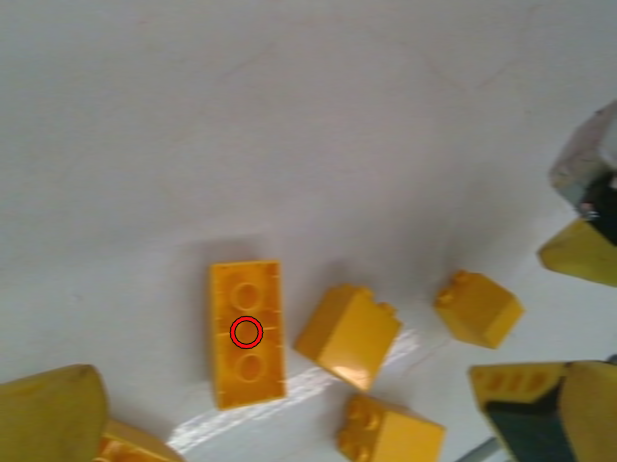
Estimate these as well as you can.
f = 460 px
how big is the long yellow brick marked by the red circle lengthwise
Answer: 0.064 m
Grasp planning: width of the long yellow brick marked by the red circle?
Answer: 0.032 m
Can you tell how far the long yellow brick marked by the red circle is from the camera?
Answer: 0.205 m
